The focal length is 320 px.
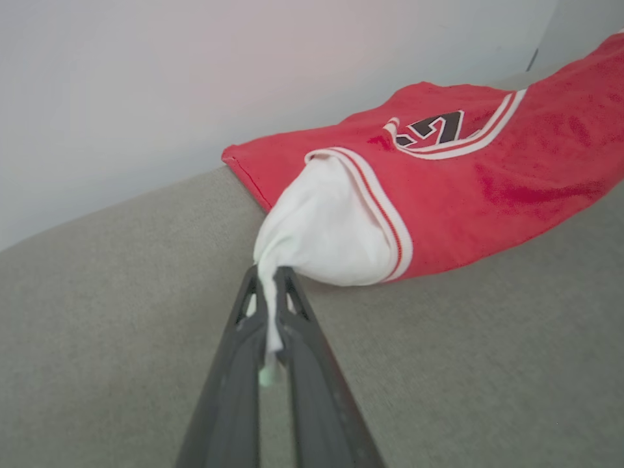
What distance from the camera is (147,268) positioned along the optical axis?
0.897 feet

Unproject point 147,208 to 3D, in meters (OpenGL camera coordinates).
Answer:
(-0.176, 0.028, -0.324)

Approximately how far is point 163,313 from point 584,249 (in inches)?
13.10

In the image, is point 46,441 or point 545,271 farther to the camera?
point 545,271

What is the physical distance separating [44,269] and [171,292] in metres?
0.146

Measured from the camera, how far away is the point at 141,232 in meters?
0.301

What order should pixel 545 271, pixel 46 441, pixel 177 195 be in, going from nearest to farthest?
pixel 46 441 → pixel 545 271 → pixel 177 195

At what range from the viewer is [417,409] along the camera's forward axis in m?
0.204

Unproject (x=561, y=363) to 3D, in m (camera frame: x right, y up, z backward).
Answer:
(0.157, -0.082, -0.219)

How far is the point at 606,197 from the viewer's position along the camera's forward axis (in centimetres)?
29.8

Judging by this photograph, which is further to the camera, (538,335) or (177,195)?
(177,195)

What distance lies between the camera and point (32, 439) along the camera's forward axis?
0.195m

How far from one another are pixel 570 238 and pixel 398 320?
0.159 m

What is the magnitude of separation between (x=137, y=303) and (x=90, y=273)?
6.7 centimetres

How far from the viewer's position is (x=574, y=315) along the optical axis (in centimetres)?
23.6

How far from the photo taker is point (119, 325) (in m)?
0.241

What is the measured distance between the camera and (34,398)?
0.690 ft

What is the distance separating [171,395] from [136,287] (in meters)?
0.100

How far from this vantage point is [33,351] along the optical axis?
0.756ft

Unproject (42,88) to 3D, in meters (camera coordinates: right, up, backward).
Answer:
(-0.280, 0.152, -0.290)

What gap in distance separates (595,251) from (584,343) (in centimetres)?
8.1

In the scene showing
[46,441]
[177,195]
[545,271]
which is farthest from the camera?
[177,195]

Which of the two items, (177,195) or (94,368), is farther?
(177,195)
